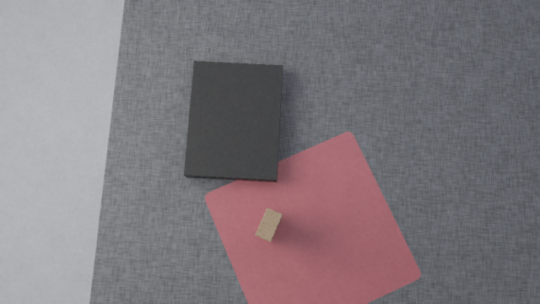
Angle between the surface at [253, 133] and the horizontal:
0°
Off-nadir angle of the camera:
11°
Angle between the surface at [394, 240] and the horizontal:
0°
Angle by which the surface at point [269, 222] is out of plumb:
90°
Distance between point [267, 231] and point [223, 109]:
266 millimeters
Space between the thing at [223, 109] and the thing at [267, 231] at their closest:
58 millimeters
